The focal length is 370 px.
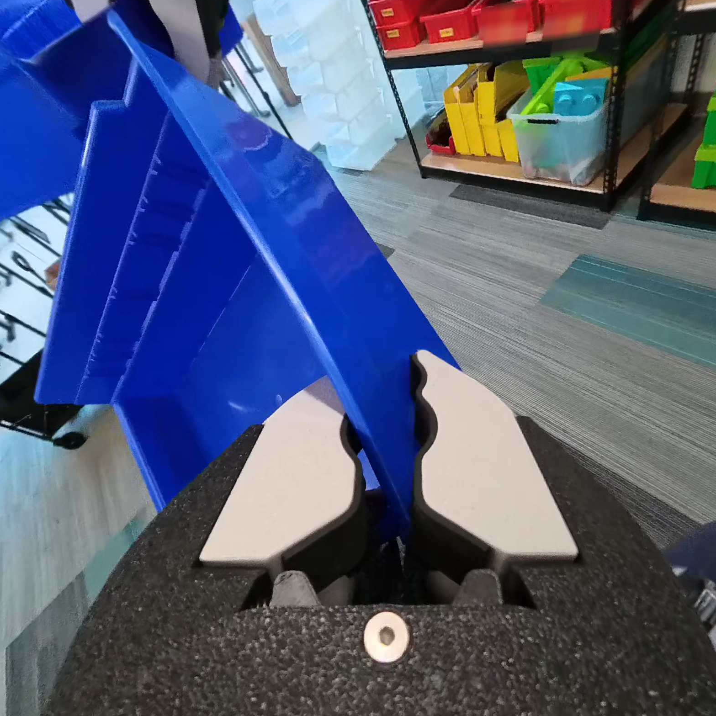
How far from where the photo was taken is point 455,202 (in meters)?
2.155

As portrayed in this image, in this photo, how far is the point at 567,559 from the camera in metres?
0.058

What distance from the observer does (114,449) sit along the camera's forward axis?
7.497ft

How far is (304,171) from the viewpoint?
0.182m

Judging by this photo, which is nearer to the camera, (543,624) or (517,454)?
(543,624)

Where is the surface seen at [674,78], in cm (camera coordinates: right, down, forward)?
(141.7, -123.5, 161.6)

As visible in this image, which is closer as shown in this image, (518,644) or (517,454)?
(518,644)

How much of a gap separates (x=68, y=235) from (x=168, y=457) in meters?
0.185

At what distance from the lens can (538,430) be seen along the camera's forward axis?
85 mm

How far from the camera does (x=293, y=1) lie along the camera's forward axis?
2.145m

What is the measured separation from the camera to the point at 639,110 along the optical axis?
155.9 cm

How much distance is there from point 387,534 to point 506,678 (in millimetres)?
64

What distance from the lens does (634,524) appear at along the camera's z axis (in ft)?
0.203

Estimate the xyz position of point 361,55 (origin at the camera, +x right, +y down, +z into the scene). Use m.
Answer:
(0.041, -1.878, 2.457)

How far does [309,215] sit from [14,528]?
3.125m

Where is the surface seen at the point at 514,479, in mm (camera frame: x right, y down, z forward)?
(33, 26, 73)

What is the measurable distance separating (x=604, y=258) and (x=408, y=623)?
5.972ft

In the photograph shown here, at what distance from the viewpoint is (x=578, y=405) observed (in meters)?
1.202

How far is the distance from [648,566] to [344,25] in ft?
9.876

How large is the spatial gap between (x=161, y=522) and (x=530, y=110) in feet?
6.544
